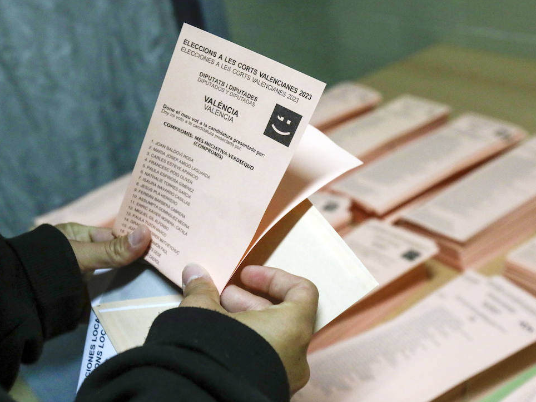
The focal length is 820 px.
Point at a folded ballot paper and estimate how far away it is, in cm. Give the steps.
Position in the image: (232, 183)
Endpoints: (140, 342), (253, 52)
Apparent span = sqrt((253 - 140)^2 + (342 - 52)^2) = 311 px
Physical span: about 20.0 cm
Depth = focal length * physical span / apparent span = 820 * 20.0 / 311 = 52.7 cm
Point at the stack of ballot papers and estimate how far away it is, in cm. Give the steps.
Position in the image: (425, 164)
Endpoints: (350, 197), (515, 125)
Apparent span = sqrt((515 - 350)^2 + (197 - 125)^2) = 180 px
Physical span: about 20.4 cm
Depth = focal length * physical span / apparent span = 820 * 20.4 / 180 = 92.9 cm
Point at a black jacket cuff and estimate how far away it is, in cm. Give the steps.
Position in the image: (225, 347)
Endpoints: (162, 313), (287, 382)
Apparent span = sqrt((287 - 162)^2 + (382 - 313)^2) = 143 px
Physical span: about 7.9 cm
Depth = focal length * physical span / apparent span = 820 * 7.9 / 143 = 45.3 cm
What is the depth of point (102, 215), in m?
0.933
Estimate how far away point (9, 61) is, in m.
1.115
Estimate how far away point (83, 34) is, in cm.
114.6
